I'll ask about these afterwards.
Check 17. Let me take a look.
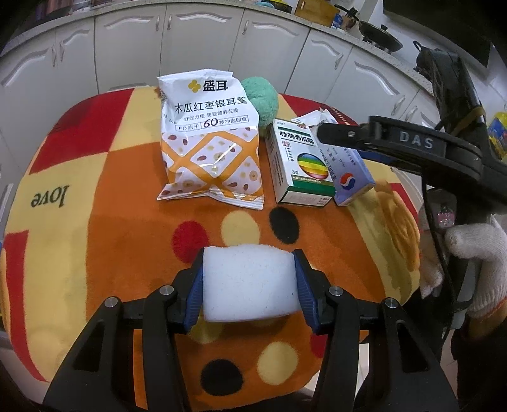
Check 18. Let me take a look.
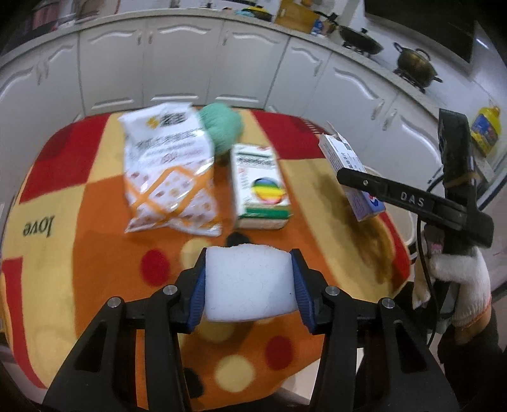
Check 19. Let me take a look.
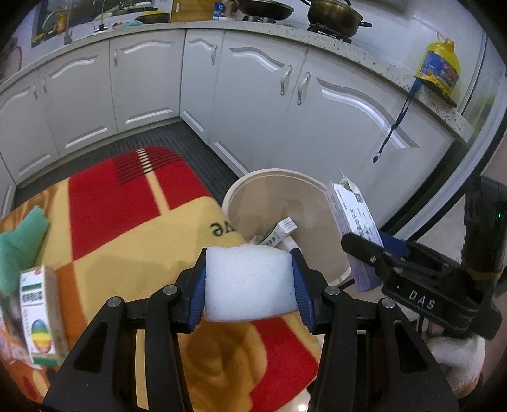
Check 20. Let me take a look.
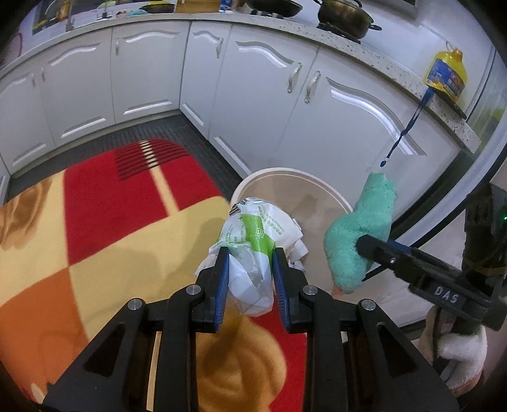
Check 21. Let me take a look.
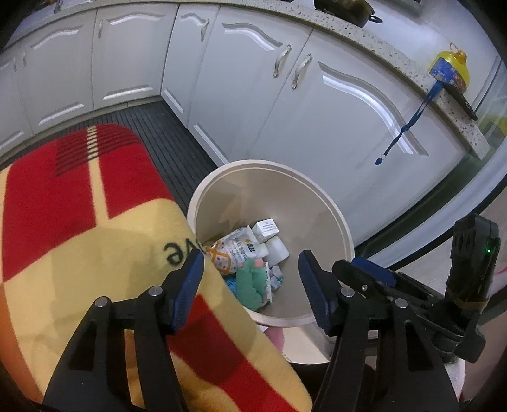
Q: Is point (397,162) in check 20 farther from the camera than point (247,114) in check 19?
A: No
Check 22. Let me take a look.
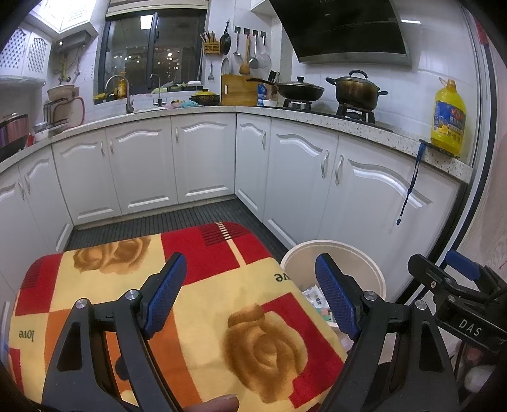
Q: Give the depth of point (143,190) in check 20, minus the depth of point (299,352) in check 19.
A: 5.6 centimeters
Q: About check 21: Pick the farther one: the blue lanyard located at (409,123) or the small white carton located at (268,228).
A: The small white carton
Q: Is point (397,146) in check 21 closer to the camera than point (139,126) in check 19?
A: Yes
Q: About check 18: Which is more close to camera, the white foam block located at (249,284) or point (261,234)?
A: The white foam block located at (249,284)
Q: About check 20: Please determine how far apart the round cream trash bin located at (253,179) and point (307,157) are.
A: About 30.1 centimeters
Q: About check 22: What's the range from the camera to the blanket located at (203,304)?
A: About 25.3 centimeters
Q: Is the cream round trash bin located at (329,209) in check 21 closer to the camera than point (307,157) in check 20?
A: Yes
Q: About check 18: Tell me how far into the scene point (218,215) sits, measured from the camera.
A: About 19.1 centimeters
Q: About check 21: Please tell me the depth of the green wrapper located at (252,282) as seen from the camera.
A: About 38.7 centimeters
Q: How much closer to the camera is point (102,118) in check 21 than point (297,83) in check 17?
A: 31.0 centimeters
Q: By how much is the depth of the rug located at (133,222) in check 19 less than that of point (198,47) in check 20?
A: 57.1 centimeters
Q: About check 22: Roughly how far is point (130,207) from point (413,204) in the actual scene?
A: About 157.8 centimeters
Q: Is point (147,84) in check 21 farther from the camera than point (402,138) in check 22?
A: Yes
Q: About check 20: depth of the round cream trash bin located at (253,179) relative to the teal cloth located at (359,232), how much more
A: About 20.4 centimeters
